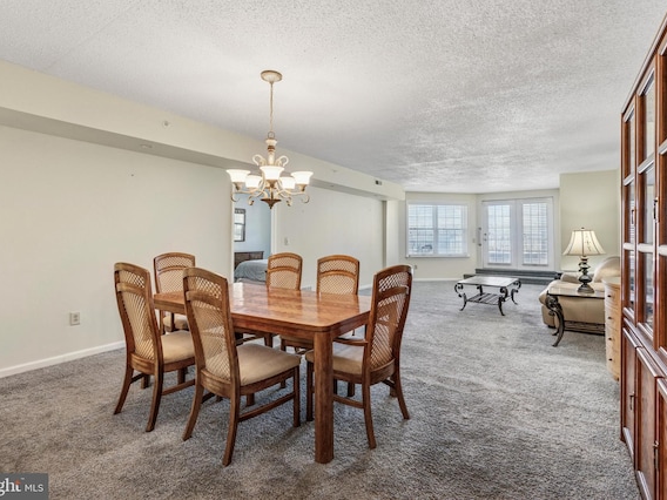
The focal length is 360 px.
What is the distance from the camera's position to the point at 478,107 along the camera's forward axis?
139 inches

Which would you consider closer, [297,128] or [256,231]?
[297,128]

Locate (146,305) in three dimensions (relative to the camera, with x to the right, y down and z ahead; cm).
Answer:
(-111, 33, 219)

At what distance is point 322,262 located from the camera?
11.2 ft

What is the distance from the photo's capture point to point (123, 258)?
13.1 feet

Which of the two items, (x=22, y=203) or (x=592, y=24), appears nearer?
(x=592, y=24)

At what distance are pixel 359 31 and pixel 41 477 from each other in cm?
298

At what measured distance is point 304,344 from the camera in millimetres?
2681

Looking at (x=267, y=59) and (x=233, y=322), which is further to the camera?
(x=267, y=59)

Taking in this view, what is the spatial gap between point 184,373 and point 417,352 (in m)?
2.18

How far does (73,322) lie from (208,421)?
2.21 m

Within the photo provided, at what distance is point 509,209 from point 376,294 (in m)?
8.67

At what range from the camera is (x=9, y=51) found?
2.60 meters

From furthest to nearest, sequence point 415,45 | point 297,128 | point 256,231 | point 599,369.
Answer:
point 256,231 > point 297,128 > point 599,369 > point 415,45

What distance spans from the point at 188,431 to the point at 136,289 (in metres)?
0.88

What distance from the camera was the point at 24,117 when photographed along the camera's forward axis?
9.79 ft

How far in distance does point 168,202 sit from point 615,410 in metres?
4.65

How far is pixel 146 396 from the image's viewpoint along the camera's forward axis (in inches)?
108

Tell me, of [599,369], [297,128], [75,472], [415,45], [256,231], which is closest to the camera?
[75,472]

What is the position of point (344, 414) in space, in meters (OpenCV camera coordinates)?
(0.08, 1.10, 2.42)

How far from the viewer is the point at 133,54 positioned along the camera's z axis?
2.61 meters

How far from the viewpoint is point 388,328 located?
2.17m

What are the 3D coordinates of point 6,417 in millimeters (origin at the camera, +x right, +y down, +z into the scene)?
(-2143, 1098, 2450)
